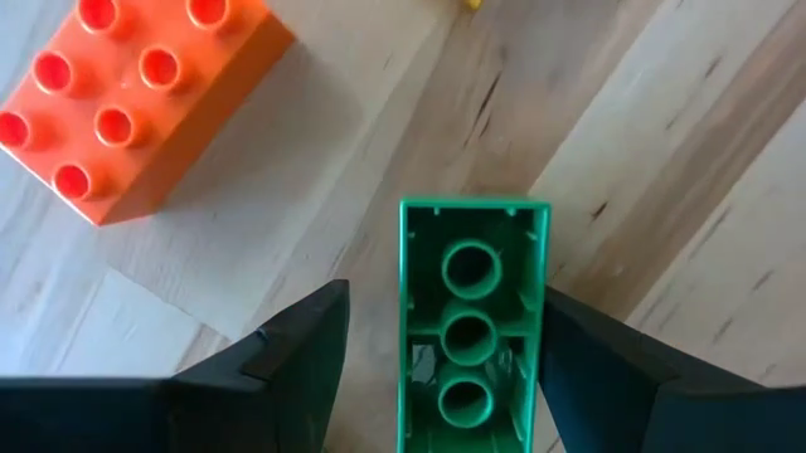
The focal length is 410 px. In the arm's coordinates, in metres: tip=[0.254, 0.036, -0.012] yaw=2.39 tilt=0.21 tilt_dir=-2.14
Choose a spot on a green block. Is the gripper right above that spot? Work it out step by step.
Green block: pixel (474, 240)
Where the gripper would land: (443, 300)
Offset right in the image ≈ 0.005 m
Offset up in the image ≈ 0.021 m
Image right, in the arm's axes = (cos(yaw), sin(yaw)) = (cos(2.39), sin(2.39)) = (-0.731, 0.683)
Image up, in the arm's axes = (-sin(yaw), cos(yaw)) = (-0.683, -0.731)
Move = offset right × image right + offset up × image up = 0.005 × (-0.731, 0.683) + 0.021 × (-0.683, -0.731) = (-0.018, -0.012) m
New position = tip + move = (0.254, 0.036) + (-0.018, -0.012) = (0.236, 0.024) m
Length of the move = √((-0.018)² + (-0.012)²) = 0.022 m
Lined up (within 0.02 m)? 0.022 ≥ 0.02, so no
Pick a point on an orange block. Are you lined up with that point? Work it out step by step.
Orange block: pixel (149, 67)
Where the gripper would land: (443, 300)
Offset right in the image ≈ -0.062 m
Offset up in the image ≈ 0.057 m
Image right, in the arm's axes = (cos(yaw), sin(yaw)) = (cos(2.39), sin(2.39)) = (-0.731, 0.683)
Image up, in the arm's axes = (-sin(yaw), cos(yaw)) = (-0.683, -0.731)
Move = offset right × image right + offset up × image up = -0.062 × (-0.731, 0.683) + 0.057 × (-0.683, -0.731) = (0.006, -0.084) m
New position = tip + move = (0.254, 0.036) + (0.006, -0.084) = (0.260, -0.048) m
Length of the move = √(0.006² + (-0.084)²) = 0.084 m
Lined up (within 0.02 m)? 0.084 ≥ 0.02, so no
